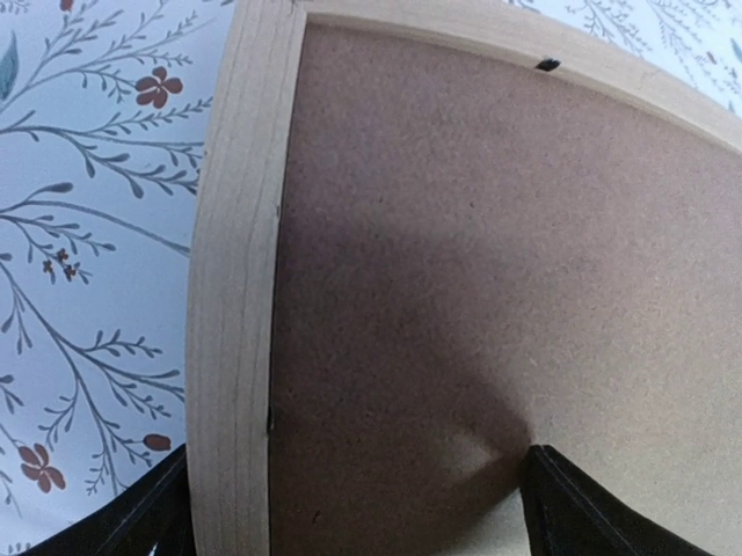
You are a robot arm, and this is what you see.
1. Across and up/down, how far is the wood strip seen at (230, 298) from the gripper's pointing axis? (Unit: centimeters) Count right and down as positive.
[-2.9, -4.9]
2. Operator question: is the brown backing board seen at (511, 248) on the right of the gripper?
Yep.
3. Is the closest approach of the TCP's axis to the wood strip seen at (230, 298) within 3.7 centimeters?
Nope.
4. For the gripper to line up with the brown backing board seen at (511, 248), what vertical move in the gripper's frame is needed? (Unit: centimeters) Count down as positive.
-5.2
